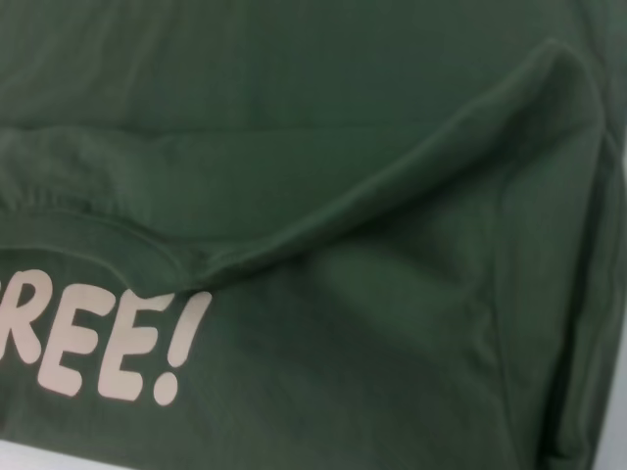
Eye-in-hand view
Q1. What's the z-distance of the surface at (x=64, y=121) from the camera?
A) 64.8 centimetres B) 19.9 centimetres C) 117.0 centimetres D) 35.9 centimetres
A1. D

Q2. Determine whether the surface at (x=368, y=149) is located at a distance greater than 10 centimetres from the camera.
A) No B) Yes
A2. B

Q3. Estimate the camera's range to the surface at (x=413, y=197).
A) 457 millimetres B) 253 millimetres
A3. B

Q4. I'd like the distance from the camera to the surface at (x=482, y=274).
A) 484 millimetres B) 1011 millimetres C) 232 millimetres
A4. C

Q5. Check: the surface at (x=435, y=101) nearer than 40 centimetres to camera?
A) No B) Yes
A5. B

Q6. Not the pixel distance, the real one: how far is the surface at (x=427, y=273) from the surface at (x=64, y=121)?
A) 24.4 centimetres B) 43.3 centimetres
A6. A

